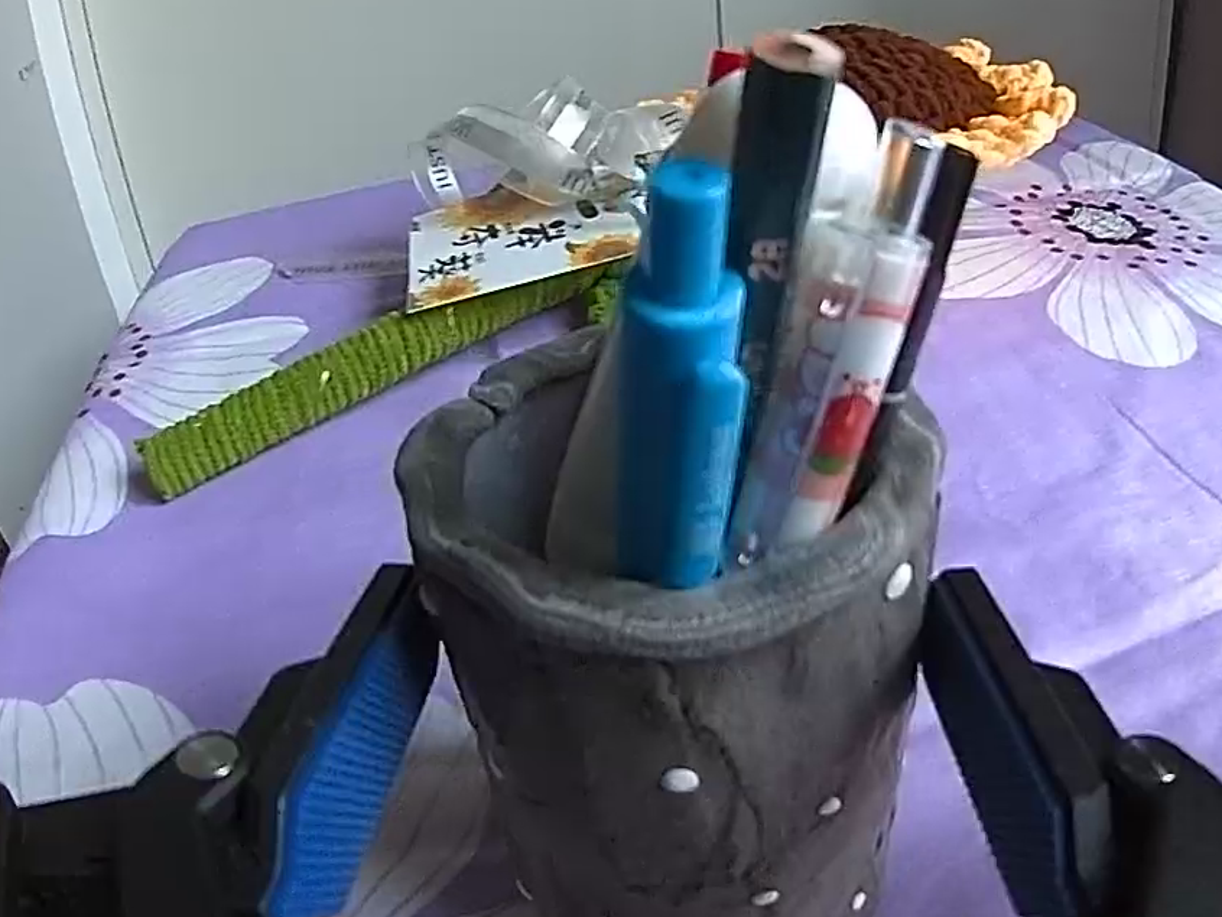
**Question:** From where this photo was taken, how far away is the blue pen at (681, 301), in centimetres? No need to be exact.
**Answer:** 7 cm

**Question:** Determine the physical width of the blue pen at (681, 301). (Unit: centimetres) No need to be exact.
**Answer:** 1 cm

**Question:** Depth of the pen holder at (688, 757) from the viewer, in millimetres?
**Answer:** 86 mm

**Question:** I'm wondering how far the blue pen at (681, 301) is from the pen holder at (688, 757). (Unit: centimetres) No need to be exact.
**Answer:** 5 cm

